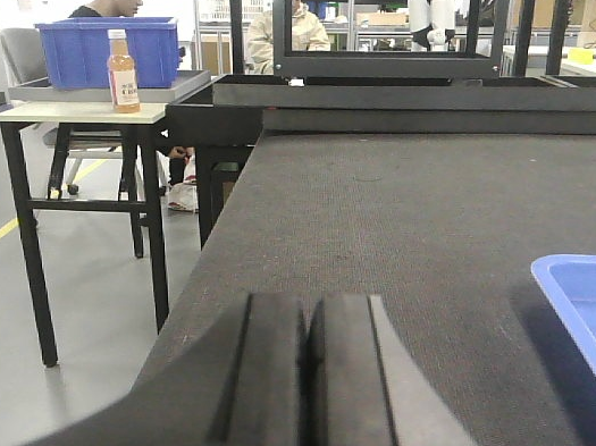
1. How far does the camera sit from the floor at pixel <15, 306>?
about 1.819 m
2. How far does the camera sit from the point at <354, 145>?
about 0.920 m
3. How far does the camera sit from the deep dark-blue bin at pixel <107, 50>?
about 1.380 m
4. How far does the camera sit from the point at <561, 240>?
about 0.562 m
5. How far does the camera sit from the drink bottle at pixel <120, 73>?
about 1.280 m
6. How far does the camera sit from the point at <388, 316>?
about 0.431 m
